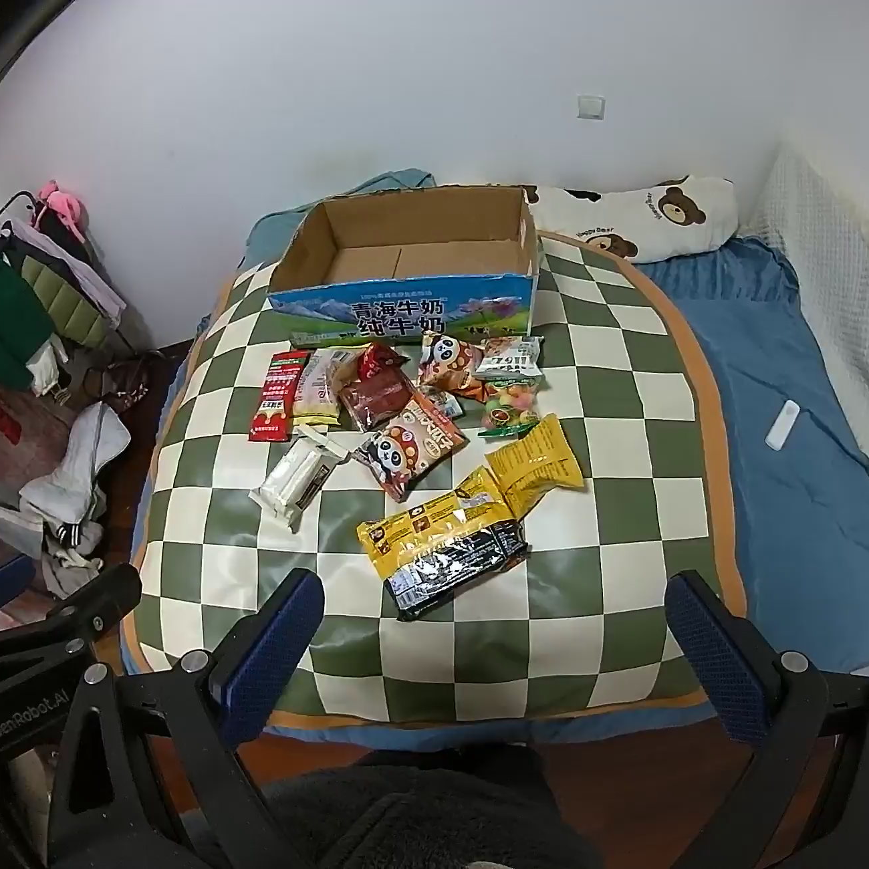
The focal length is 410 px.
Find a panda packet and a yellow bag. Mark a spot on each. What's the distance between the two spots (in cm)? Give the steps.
Panda packet: pixel (410, 452), depth ≈ 51.4 cm
Yellow bag: pixel (533, 465), depth ≈ 48.3 cm
Offset in the image plane ≈ 15.3 cm
Depth offset = 51.4 − 48.3 = 3.1 cm
Total distance = √(offset in the image plane² + depth offset²) = √(15.3² + 3.1²) = 15.6 cm
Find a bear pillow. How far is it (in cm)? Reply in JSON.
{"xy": [664, 214], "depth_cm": 107.6}
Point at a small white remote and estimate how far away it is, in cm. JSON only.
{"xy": [782, 425], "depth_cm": 85.7}
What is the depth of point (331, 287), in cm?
44.9
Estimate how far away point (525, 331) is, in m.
0.559
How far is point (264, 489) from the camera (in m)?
0.477
